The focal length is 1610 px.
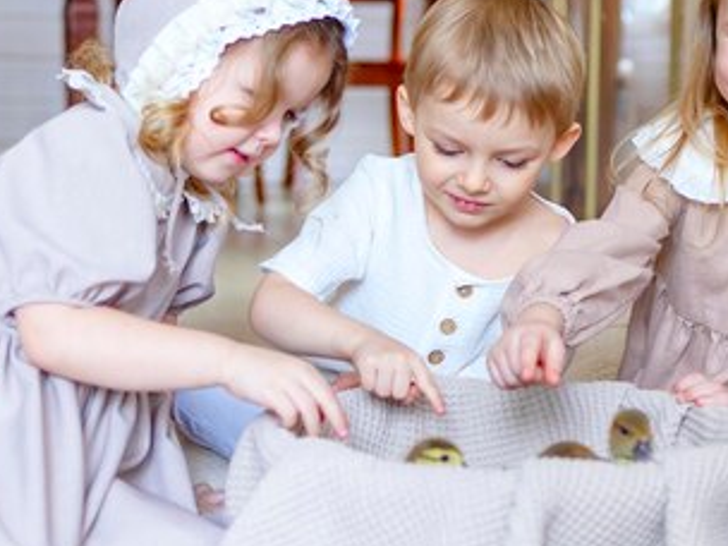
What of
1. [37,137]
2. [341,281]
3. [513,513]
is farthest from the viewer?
[341,281]

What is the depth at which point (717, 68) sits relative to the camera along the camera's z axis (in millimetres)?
1797

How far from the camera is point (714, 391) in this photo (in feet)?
5.68

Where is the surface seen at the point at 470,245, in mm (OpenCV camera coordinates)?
(123, -32, 1857)

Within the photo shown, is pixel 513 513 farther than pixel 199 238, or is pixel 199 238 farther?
pixel 199 238

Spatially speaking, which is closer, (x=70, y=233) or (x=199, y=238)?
(x=70, y=233)

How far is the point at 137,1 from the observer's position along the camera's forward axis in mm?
1520

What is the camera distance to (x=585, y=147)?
13.2 ft

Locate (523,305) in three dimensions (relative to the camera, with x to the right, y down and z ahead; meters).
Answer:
(0.16, 0.03, 1.66)

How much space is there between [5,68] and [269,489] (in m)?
4.59

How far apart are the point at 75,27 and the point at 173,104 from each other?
8.52 feet

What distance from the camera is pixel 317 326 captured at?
5.61 feet

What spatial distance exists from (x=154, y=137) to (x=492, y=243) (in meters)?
0.52

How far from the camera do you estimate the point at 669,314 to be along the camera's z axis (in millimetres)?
1921

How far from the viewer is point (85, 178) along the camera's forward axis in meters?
1.41

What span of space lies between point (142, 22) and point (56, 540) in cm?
48

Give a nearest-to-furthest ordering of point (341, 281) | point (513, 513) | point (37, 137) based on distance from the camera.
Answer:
point (513, 513)
point (37, 137)
point (341, 281)

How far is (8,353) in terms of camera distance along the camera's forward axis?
147 cm

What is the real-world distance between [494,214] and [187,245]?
355 millimetres

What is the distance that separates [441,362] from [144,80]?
55 centimetres

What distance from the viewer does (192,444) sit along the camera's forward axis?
204 cm

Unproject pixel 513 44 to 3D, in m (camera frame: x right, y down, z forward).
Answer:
(0.15, -0.24, 1.66)
